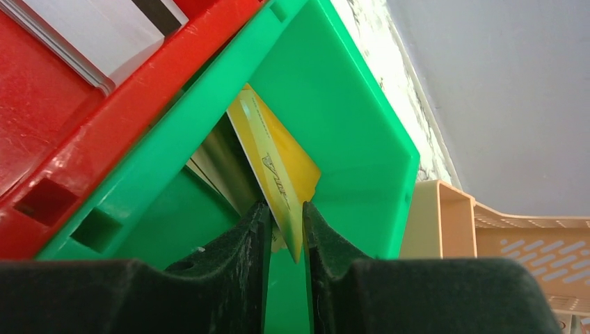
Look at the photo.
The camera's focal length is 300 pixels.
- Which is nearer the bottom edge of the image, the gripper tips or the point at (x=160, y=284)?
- the point at (x=160, y=284)
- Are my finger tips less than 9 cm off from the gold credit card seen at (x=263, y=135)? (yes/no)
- yes
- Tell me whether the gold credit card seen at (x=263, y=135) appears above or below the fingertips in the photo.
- above
